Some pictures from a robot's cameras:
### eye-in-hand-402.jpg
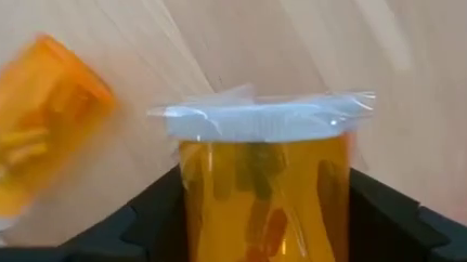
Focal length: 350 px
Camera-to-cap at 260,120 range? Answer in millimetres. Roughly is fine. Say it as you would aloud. Seventy-four millimetres.
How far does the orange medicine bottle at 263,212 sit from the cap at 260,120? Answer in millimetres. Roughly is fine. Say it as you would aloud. Twenty millimetres.
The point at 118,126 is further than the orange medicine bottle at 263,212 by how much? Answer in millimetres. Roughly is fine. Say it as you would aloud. Eighty-one millimetres.
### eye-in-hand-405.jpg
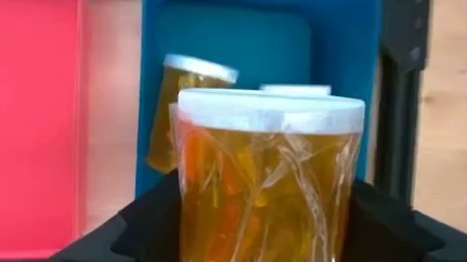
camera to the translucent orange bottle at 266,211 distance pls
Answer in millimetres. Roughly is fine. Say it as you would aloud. Seventy-seven millimetres.
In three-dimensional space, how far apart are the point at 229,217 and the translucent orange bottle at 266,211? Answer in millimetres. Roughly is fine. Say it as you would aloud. Eight millimetres.
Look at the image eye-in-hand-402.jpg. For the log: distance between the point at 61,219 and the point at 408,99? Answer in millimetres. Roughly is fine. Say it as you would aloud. One hundred seventy-two millimetres.
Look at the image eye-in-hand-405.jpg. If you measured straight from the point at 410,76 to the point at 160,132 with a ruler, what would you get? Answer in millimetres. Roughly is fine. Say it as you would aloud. One hundred eighty-one millimetres.
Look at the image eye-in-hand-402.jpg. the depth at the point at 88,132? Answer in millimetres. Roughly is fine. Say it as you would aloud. One hundred fifty-one millimetres.
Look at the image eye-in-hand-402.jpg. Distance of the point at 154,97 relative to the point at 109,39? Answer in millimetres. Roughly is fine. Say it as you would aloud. Thirty-three millimetres.
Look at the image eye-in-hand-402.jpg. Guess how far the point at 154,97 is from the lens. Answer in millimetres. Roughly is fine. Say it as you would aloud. One hundred fifty-nine millimetres.
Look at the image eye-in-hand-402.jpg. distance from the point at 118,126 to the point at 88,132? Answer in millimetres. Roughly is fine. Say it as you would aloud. Thirteen millimetres.
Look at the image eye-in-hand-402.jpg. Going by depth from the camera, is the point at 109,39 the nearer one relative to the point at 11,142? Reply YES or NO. NO.
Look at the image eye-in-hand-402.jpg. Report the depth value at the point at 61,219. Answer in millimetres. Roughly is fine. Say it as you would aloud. One hundred fifty-five millimetres.
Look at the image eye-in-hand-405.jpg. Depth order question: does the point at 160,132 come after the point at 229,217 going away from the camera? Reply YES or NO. YES.
